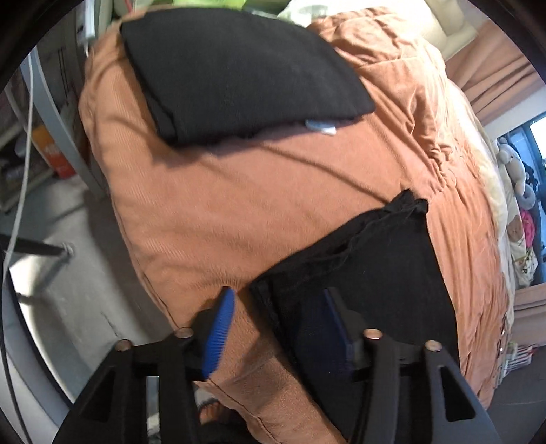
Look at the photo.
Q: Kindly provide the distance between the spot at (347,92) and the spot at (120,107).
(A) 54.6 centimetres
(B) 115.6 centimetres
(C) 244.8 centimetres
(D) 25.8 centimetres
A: (D) 25.8 centimetres
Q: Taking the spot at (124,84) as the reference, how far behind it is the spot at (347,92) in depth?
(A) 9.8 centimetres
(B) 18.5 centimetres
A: (A) 9.8 centimetres
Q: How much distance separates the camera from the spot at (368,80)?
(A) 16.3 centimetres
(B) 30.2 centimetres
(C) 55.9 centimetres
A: (B) 30.2 centimetres
